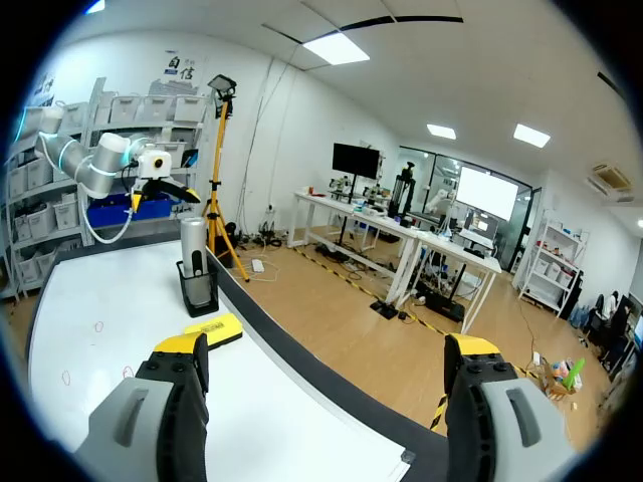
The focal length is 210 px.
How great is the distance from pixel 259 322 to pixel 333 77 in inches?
147.49

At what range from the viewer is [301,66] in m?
2.36

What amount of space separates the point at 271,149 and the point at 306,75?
142.3 centimetres

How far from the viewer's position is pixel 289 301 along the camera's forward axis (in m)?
1.75

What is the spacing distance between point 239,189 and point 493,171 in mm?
5756

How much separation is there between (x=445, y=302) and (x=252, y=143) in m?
3.06

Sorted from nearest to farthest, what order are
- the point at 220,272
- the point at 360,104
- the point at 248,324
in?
1. the point at 248,324
2. the point at 220,272
3. the point at 360,104

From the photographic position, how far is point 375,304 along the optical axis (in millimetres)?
1911

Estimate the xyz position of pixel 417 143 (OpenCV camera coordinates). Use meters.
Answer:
(2.519, -2.849, 5.001)

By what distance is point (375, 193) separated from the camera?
2706 millimetres

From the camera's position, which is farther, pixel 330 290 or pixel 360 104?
pixel 360 104

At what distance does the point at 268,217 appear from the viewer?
120.17 inches

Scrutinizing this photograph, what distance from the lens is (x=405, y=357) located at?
1.32 meters

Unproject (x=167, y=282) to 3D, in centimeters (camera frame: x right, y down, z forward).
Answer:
(-40.9, 9.5, 42.5)

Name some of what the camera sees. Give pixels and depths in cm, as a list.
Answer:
- probe [193, 246]: 34.5 cm

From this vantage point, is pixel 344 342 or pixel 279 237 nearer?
pixel 344 342

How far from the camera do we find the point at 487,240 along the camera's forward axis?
158.2 centimetres

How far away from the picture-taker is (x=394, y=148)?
16.960 ft
